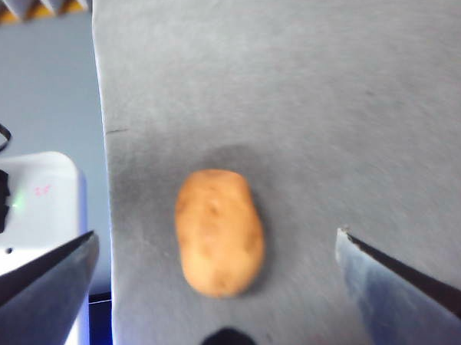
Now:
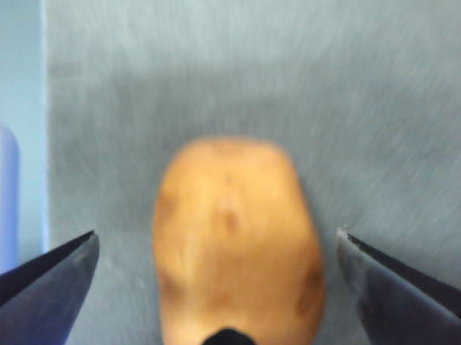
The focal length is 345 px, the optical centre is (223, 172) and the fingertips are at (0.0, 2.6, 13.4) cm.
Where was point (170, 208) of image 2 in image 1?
[183, 204]
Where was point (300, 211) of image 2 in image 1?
[249, 206]
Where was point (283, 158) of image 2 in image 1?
[240, 178]
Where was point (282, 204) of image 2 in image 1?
[240, 202]
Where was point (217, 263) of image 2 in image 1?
[208, 232]
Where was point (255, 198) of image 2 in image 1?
[226, 198]
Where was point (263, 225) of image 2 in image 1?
[230, 212]
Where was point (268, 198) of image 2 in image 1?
[232, 198]
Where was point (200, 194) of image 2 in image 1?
[199, 196]
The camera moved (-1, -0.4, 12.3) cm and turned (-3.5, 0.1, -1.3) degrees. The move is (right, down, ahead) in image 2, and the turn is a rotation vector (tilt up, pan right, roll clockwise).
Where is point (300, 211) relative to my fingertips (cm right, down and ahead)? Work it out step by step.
Same point in image 1: (249, 206)
Lens distortion: small
Without the rotation = (249, 206) rotated by (3.5, -0.1, 1.3) degrees = (248, 185)
Parallax in x = 248 - 300 = -52 px
Pixels from centre = 248 - 223 = 25 px
Depth = (focal length * move right - pixels from centre * move ahead) / parallax = (345 * (-1) - 25 * 12.3) / (-52) = (-345 - 307.5) / (-52) = -652.5 / (-52) = 12.5 cm
Right of the camera = (x - centre x) * depth / focal length = (300 - 223) * 12.5 / 345 = 2.8 cm
Down from the camera = (y - centre y) * depth / focal length = (211 - 172) * 12.5 / 345 = 1.4 cm
Offset = (right, down, depth) - fingertips = (2.8, 1.4, 12.5) - (0.0, 2.6, 13.4) = (2.8, -1.2, -0.9) cm
Between the fingers? maybe
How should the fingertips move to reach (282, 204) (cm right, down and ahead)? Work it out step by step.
Same point in image 1: (240, 202)
Lens distortion: small
Without the rotation = (240, 202) rotated by (3.5, -0.1, 1.3) degrees = (239, 181)
Parallax in x = 239 - 282 = -43 px
Pixels from centre = 239 - 223 = 16 px
Depth = (focal length * move right - pixels from centre * move ahead) / parallax = (345 * (-1) - 16 * 12.3) / (-43) = (-345 - 196.8) / (-43) = -541.8 / (-43) = 12.6 cm
Right of the camera = (x - centre x) * depth / focal length = (282 - 223) * 12.6 / 345 = 2.2 cm
Down from the camera = (y - centre y) * depth / focal length = (204 - 172) * 12.6 / 345 = 1.2 cm
Offset = (right, down, depth) - fingertips = (2.2, 1.2, 12.6) - (0.0, 2.6, 13.4) = (2.2, -1.4, -0.8) cm
Between the fingers? maybe
